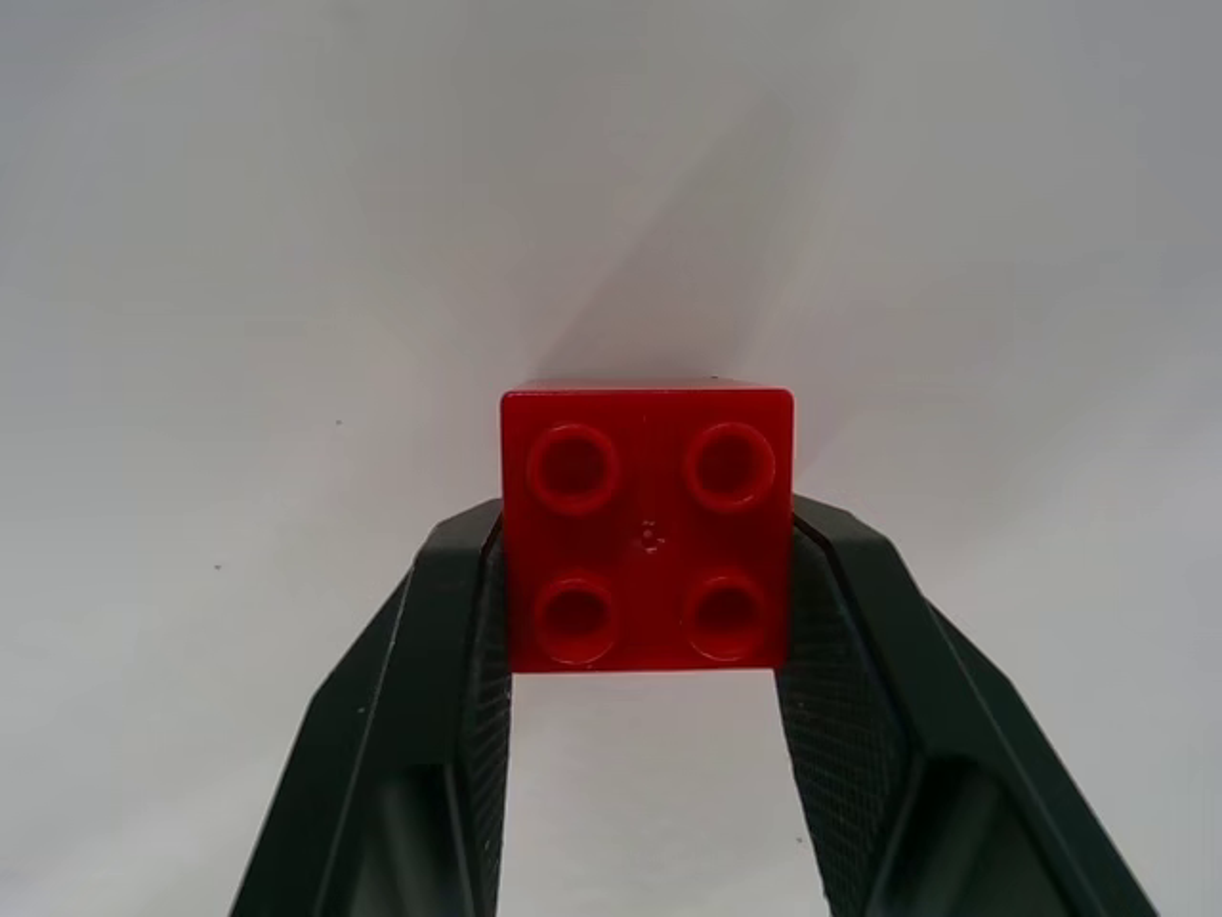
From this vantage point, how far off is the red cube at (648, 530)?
3.2 inches
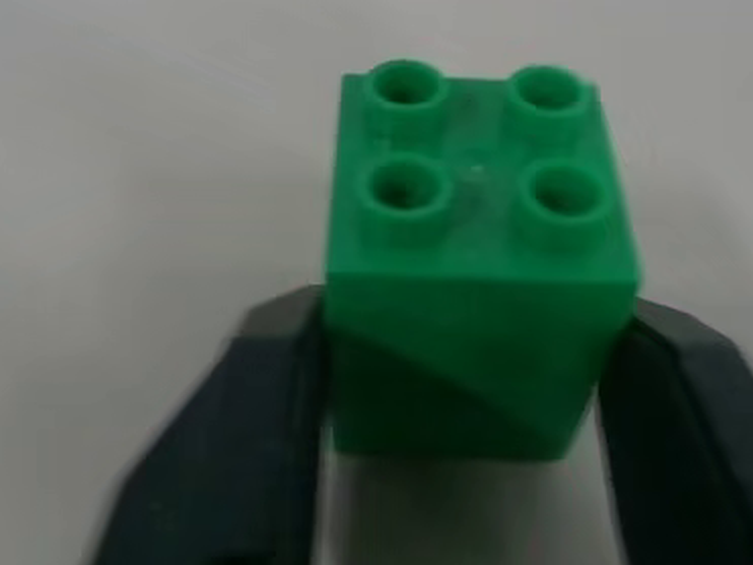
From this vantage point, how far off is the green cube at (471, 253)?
3.3 inches
